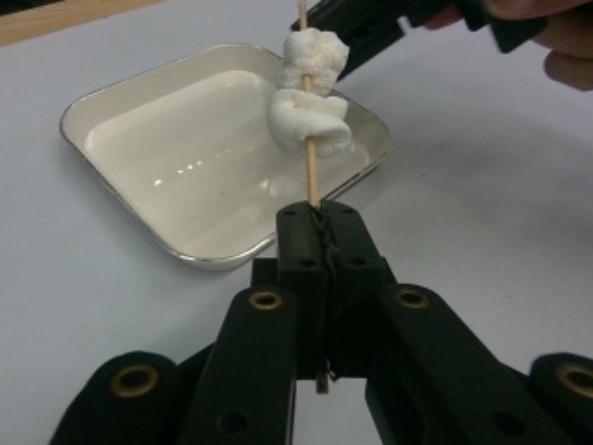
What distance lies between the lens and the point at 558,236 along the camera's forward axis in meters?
0.229

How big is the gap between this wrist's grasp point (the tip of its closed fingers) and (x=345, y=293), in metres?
0.040

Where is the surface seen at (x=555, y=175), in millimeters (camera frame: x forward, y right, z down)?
(261, 163, -30)

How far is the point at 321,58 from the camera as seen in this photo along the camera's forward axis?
0.491 ft

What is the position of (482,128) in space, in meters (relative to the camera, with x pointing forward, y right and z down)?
(0.285, 0.129, -0.065)

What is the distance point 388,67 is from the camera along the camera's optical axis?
323mm

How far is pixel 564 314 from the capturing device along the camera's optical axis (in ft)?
0.647

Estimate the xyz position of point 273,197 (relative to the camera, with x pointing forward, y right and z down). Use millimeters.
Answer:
(222, -13, -14)

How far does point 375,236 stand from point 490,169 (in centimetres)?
10.0

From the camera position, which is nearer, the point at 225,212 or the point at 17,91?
the point at 225,212

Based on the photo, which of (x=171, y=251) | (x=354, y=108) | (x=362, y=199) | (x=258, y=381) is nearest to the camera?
(x=258, y=381)

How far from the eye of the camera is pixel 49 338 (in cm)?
16.2

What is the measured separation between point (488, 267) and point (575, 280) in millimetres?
44

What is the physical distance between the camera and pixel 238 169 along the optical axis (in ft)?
0.764

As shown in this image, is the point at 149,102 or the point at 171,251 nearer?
the point at 171,251

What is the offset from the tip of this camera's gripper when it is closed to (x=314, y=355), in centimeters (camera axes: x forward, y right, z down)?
(-3.6, 0.0, 1.8)

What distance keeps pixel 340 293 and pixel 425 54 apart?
324 millimetres

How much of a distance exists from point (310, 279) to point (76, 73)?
28.7 cm

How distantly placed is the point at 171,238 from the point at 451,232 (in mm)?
148

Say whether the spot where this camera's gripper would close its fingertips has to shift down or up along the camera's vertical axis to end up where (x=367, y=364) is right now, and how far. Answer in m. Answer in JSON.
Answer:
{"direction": "down", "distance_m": 0.019}

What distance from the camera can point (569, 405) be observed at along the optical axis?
53 millimetres

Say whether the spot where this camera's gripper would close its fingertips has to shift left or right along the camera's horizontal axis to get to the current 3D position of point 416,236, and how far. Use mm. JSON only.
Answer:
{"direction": "right", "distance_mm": 60}

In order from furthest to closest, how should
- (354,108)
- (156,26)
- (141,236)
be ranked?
(156,26) > (354,108) > (141,236)

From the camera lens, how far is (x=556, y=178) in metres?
0.259

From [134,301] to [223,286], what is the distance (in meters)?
0.040

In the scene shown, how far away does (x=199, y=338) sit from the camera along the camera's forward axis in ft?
0.558

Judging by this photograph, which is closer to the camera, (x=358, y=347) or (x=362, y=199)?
(x=358, y=347)
